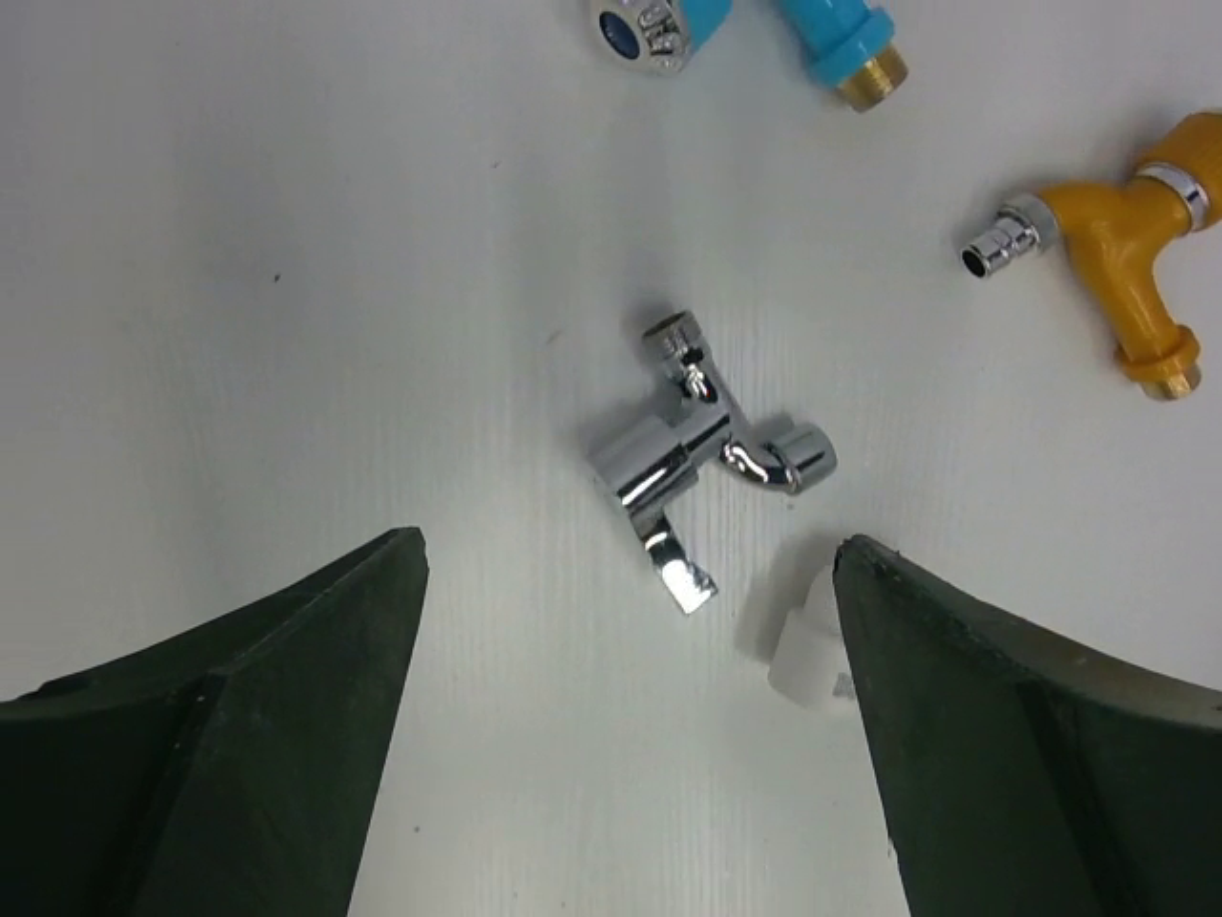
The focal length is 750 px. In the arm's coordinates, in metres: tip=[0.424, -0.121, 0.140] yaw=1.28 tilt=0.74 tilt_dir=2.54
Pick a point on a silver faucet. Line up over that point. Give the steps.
Silver faucet: at (655, 459)
Going straight down, the gripper lands at: (540, 461)
Gap right in the image ≈ 0.034 m
Gap up in the image ≈ 0.003 m
Image right, in the arm's axes = (cos(yaw), sin(yaw)) = (cos(1.28), sin(1.28)) = (0.287, 0.958)
Image up, in the arm's axes = (-sin(yaw), cos(yaw)) = (-0.958, 0.287)
Move = gap right × image right + gap up × image up = 0.034 × (0.287, 0.958) + 0.003 × (-0.958, 0.287) = (0.007, 0.033) m
Goal = tip + move = (0.424, -0.121) + (0.007, 0.033) = (0.431, -0.088) m
Distance to move = √(0.007² + 0.033²) = 0.034 m
Already lined up (within 0.02 m)? 0.034 ≥ 0.02, so no
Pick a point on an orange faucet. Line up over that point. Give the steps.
Orange faucet: at (1114, 230)
Going straight down, the gripper lands at: (540, 461)
Gap right in the image ≈ 0.208 m
Gap up in the image ≈ 0.079 m
Image right, in the arm's axes = (cos(yaw), sin(yaw)) = (cos(1.28), sin(1.28)) = (0.287, 0.958)
Image up, in the arm's axes = (-sin(yaw), cos(yaw)) = (-0.958, 0.287)
Move = gap right × image right + gap up × image up = 0.208 × (0.287, 0.958) + 0.079 × (-0.958, 0.287) = (-0.016, 0.222) m
Goal = tip + move = (0.424, -0.121) + (-0.016, 0.222) = (0.408, 0.101) m
Distance to move = √((-0.016)² + 0.222²) = 0.223 m
Already lined up (within 0.02 m)? 0.223 ≥ 0.02, so no
